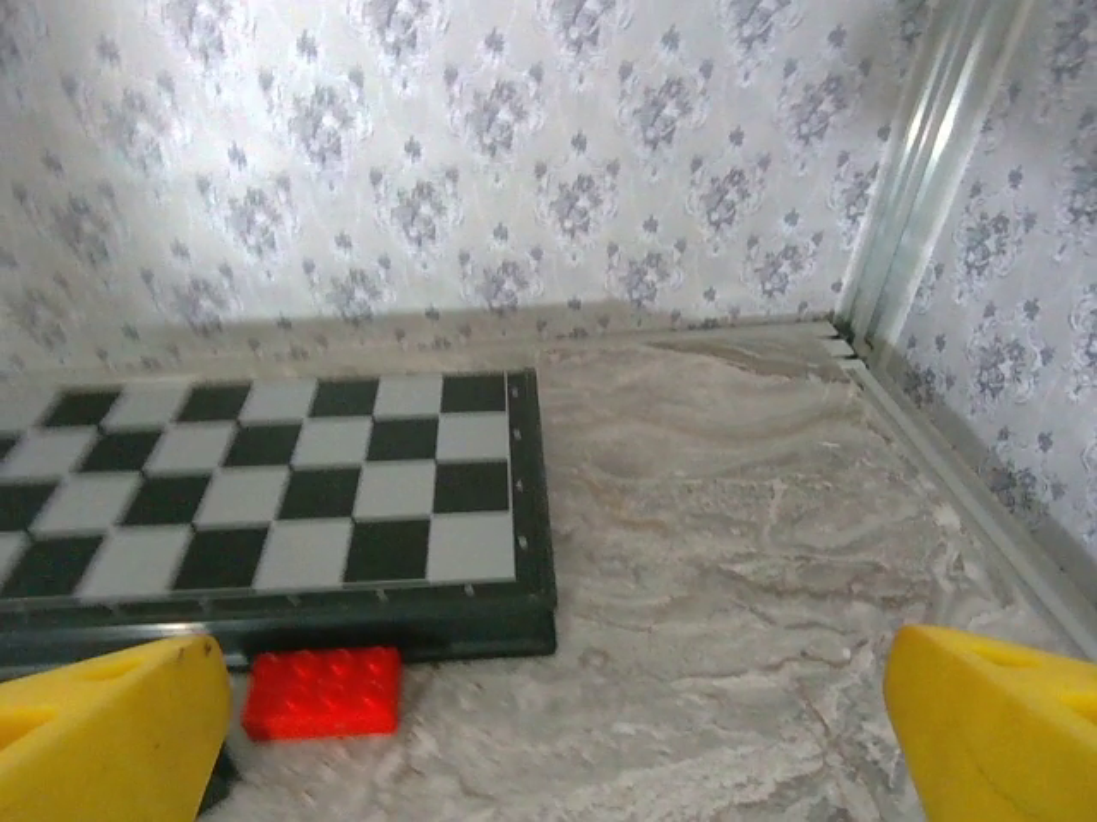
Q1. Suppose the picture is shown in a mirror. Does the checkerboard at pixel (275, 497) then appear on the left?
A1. No

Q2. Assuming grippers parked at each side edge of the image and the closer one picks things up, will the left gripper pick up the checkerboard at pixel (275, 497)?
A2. Yes

